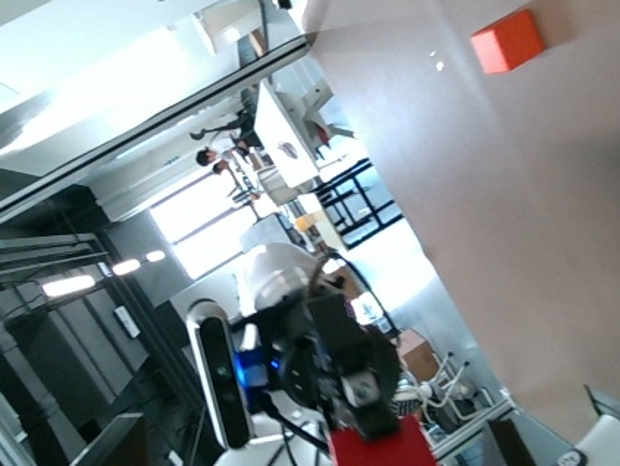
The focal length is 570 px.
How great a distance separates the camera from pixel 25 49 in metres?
2.678

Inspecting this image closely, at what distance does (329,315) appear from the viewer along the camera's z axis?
1.298ft

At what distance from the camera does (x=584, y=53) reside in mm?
537

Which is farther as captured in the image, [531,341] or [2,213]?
[2,213]

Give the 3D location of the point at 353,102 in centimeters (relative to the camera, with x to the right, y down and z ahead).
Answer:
(11.0, -32.6, 141.0)

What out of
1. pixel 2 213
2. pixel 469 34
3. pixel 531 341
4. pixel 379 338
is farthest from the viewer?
pixel 2 213

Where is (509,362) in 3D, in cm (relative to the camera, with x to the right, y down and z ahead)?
(49.8, 32.4, 138.6)

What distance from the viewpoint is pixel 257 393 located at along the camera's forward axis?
46.0 centimetres

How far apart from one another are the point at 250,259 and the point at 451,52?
46.0cm

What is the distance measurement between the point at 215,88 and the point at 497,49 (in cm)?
93.6

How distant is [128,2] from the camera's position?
273.0 cm

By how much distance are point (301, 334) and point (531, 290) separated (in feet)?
2.313

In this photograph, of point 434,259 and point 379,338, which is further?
point 434,259

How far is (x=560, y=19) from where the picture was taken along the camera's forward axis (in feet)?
1.783

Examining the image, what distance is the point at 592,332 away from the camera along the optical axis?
85.5cm

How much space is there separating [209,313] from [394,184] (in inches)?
41.82

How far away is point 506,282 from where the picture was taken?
1100mm

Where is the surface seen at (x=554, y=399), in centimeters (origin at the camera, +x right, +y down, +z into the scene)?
(53.8, 36.6, 121.0)

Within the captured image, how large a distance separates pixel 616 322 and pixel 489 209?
11.42 inches

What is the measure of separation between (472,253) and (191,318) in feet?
2.759

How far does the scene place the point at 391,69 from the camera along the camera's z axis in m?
1.051

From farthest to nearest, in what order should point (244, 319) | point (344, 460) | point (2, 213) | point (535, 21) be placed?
point (2, 213), point (535, 21), point (244, 319), point (344, 460)

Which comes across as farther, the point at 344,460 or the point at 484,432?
the point at 344,460
